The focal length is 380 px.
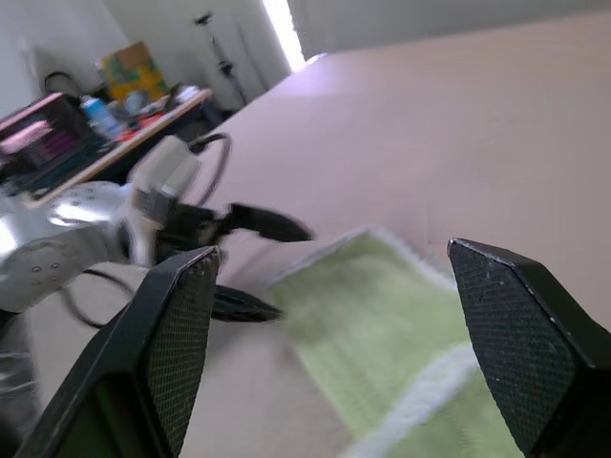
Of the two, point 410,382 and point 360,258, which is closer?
point 410,382

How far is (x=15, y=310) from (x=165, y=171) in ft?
0.592

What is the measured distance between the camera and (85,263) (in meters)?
0.315

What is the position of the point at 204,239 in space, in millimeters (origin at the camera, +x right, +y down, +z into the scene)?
(-74, 8, 293)

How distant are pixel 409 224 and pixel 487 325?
258 mm

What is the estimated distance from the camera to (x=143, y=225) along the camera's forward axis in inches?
10.67

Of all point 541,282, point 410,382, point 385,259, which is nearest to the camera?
point 541,282

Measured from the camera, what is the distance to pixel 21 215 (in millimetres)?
309

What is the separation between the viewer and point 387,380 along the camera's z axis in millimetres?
237

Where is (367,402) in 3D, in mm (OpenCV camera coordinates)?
(41, 108, 233)

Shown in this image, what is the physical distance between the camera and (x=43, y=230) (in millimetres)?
291

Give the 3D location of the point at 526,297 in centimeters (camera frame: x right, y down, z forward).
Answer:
(4.1, 1.3, 6.8)

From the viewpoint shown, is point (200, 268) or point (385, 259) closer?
point (200, 268)

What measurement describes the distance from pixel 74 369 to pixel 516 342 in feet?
0.255

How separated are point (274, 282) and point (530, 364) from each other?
291mm

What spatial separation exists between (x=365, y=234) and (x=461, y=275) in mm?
248

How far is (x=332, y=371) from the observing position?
0.851 ft

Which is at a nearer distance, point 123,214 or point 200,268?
point 200,268

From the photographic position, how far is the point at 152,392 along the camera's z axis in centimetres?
6.0

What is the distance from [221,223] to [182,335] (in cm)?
23.6

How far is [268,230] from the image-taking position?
0.310m

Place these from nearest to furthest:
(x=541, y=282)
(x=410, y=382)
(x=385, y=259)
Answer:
(x=541, y=282), (x=410, y=382), (x=385, y=259)

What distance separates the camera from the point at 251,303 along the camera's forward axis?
0.249 m
